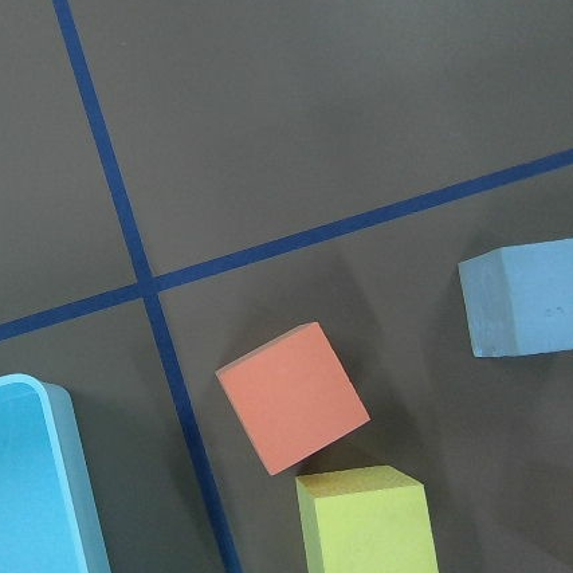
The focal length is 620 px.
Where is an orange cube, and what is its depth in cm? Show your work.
Pixel: (290, 391)
Edges: (265, 345), (320, 447)
Apparent size = √((320 - 265)² + (447 - 345)²) = 116 px
Real size ≈ 6.1 cm
Distance from the camera = focal length × real size / apparent size = 620 × 6.1 / 116 = 32.6 cm
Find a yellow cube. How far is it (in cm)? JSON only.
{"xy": [365, 517], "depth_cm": 32.6}
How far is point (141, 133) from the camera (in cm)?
41.2
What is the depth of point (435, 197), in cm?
41.4
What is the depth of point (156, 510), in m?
0.383
